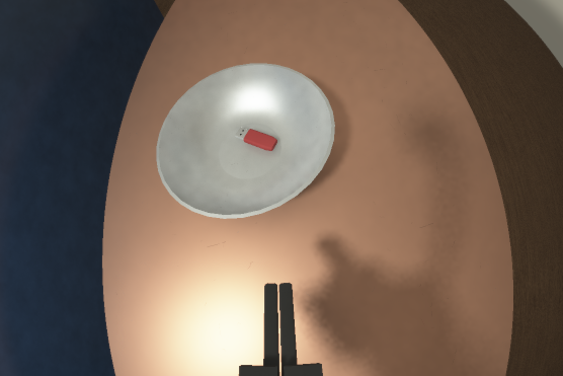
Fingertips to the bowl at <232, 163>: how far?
0.149m
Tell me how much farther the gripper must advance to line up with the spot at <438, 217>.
0.077m
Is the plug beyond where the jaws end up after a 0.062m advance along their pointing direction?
yes
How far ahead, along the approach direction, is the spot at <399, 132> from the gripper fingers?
0.157m
